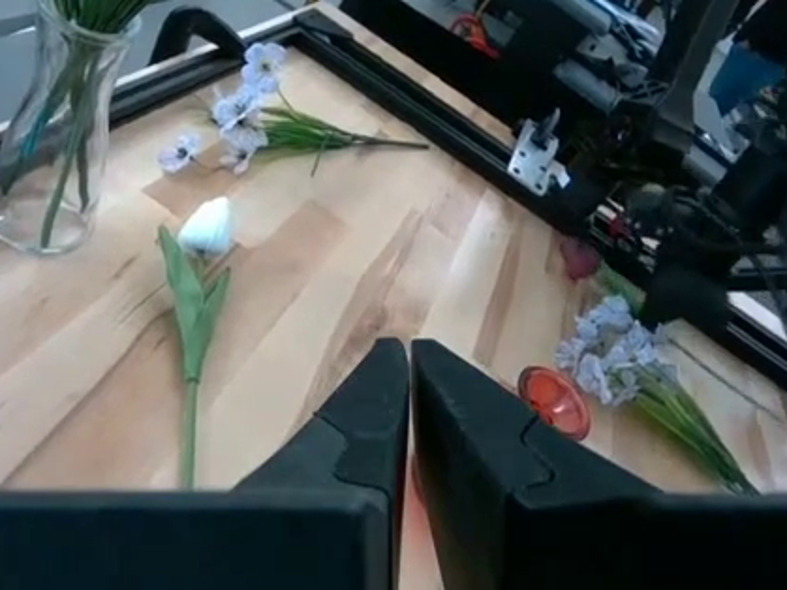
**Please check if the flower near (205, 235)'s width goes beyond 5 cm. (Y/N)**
N.

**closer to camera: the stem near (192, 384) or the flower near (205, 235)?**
The stem.

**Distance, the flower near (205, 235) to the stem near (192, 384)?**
9.8 cm.

